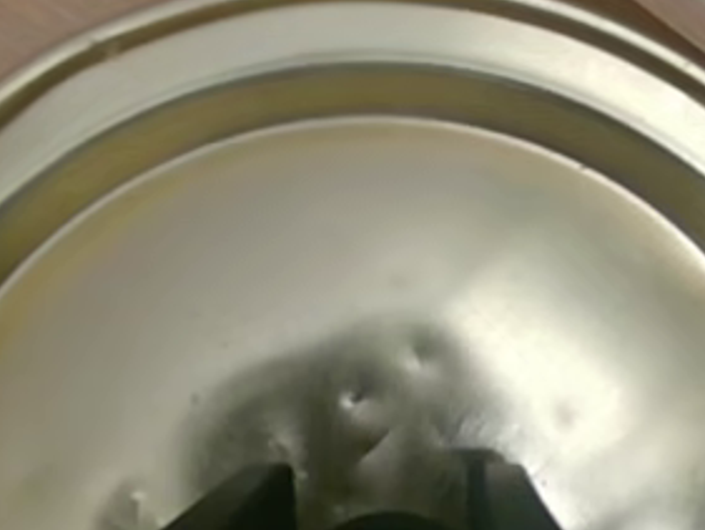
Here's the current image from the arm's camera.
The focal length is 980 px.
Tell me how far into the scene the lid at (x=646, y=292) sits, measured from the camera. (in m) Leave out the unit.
0.14
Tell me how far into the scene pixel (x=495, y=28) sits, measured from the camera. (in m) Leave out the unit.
0.13
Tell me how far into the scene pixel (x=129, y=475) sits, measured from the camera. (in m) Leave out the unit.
0.14
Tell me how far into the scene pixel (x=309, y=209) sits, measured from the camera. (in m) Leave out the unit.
0.14
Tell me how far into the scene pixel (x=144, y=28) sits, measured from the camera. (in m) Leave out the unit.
0.14
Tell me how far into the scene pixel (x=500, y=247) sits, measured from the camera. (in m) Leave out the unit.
0.14
